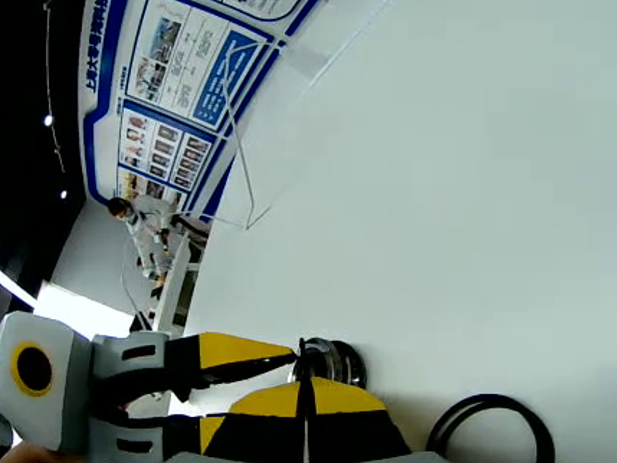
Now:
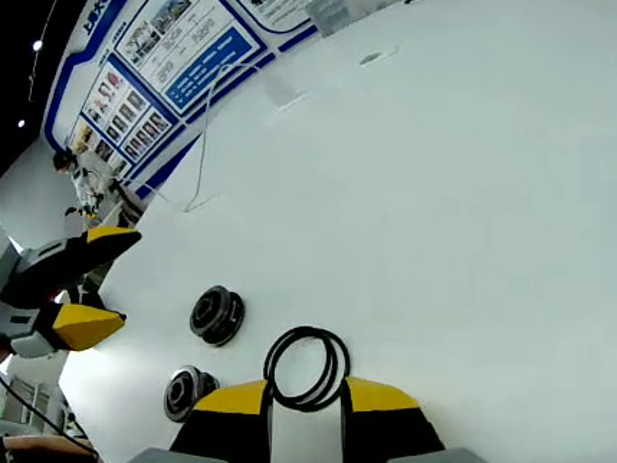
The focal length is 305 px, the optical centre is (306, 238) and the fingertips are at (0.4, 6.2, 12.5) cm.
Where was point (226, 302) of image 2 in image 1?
[335, 361]
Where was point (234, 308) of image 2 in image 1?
[350, 367]
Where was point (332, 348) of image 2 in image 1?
[542, 431]
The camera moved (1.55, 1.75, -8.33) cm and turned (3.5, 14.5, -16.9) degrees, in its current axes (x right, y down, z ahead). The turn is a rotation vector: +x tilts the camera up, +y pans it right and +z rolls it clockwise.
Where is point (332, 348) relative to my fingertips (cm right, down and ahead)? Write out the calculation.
In image 1: (542, 431)
Lens distortion: too large to triangulate
Estimated depth ≈ 14.5 cm
Right of the camera ≈ 1.3 cm
Down from the camera ≈ 5.5 cm
Offset = (right, down, depth) - fingertips = (1.3, 5.5, 14.5) - (0.4, 6.2, 12.5) = (0.9, -0.7, 2.0) cm
Between the fingers? no
